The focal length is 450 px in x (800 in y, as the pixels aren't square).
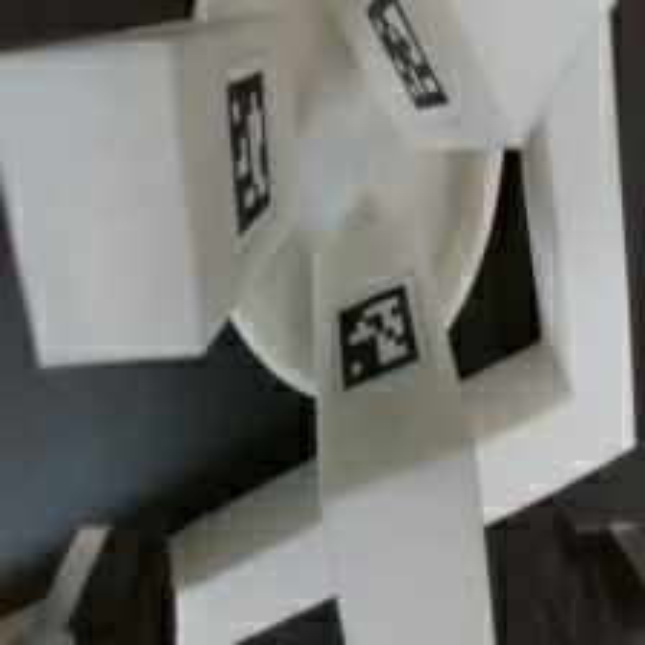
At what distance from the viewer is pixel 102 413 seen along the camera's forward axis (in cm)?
20.1

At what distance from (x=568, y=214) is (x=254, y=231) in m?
0.101

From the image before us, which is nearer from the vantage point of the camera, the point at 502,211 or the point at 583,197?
the point at 583,197

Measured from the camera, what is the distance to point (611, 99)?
139mm

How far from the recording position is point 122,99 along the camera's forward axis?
0.083 m

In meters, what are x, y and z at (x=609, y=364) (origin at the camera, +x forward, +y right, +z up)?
(0.158, 0.098, -0.009)

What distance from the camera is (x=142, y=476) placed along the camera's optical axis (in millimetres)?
207

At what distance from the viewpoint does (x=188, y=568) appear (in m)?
0.190

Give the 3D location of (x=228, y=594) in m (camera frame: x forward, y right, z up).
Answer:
(0.182, -0.039, -0.062)

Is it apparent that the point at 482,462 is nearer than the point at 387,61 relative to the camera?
No

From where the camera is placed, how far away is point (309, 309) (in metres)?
0.181

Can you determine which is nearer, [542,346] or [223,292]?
[223,292]

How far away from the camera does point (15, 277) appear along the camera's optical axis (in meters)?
0.190

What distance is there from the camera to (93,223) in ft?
0.288

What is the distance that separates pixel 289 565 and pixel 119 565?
110 mm

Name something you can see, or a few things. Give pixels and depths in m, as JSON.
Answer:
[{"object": "tagged leg", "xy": [381, 375], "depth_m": 0.118}]

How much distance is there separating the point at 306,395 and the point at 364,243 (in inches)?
2.33

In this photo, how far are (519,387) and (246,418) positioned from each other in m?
0.113
